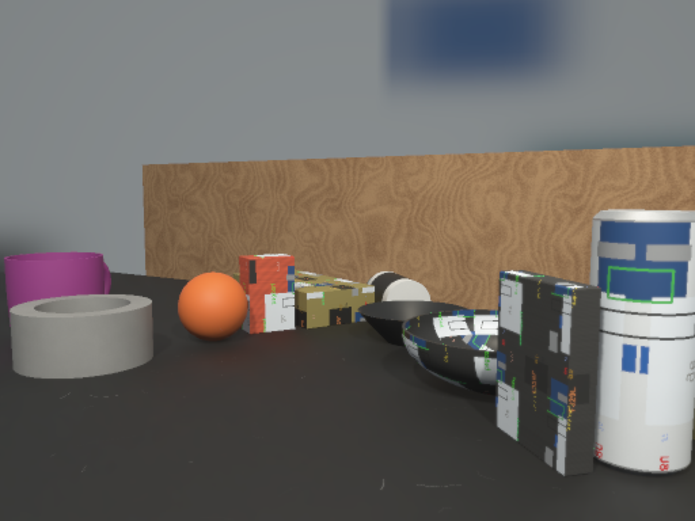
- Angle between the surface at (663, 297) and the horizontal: 90°
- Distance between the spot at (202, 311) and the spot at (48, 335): 0.14 m
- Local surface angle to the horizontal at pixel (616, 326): 90°
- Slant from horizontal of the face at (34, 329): 90°
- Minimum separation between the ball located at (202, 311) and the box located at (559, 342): 0.28 m
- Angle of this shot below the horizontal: 6°
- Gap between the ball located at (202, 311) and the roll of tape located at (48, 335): 0.03 m
